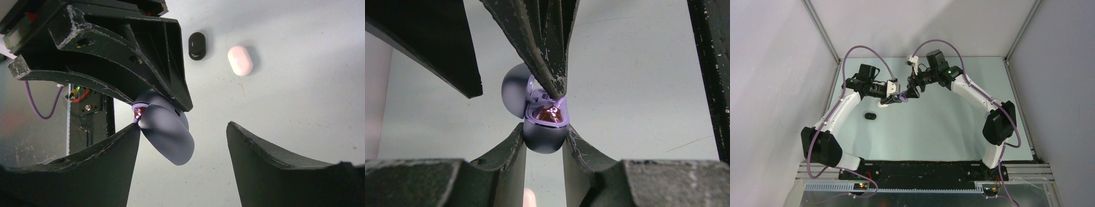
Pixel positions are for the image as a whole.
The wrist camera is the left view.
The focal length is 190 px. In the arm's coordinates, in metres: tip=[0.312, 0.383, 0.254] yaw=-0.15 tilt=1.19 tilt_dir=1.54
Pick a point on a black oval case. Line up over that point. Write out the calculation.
Black oval case: at (197, 45)
Spot straight below the gripper: (183, 125)
Gap right in the picture ≈ -0.029 m (as if seen from straight overhead; perspective puts the point's pixel right of the landing spot)
Gap up in the picture ≈ 0.213 m
Picture right, in the arm's axes = (cos(yaw), sin(yaw)) = (cos(-0.15), sin(-0.15)) = (0.989, -0.149)
Picture up, in the arm's axes = (-sin(yaw), cos(yaw)) = (0.149, 0.989)
Move = gap right × picture right + gap up × picture up = -0.029 × (0.989, -0.149) + 0.213 × (0.149, 0.989) = (0.003, 0.215) m
Goal = tip + move = (0.312, 0.383) + (0.003, 0.215) = (0.315, 0.598) m
Distance to move = √(0.003² + 0.215²) = 0.215 m
Already lined up (within 0.02 m)? 0.215 ≥ 0.02, so no
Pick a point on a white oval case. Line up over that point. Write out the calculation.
White oval case: at (240, 60)
Spot straight below the gripper: (183, 125)
Gap right in the picture ≈ 0.057 m
Gap up in the picture ≈ 0.161 m
Picture right, in the arm's axes = (cos(yaw), sin(yaw)) = (cos(-0.15), sin(-0.15)) = (0.989, -0.149)
Picture up, in the arm's axes = (-sin(yaw), cos(yaw)) = (0.149, 0.989)
Move = gap right × picture right + gap up × picture up = 0.057 × (0.989, -0.149) + 0.161 × (0.149, 0.989) = (0.080, 0.151) m
Goal = tip + move = (0.312, 0.383) + (0.080, 0.151) = (0.392, 0.534) m
Distance to move = √(0.080² + 0.151²) = 0.171 m
Already lined up (within 0.02 m)? 0.171 ≥ 0.02, so no
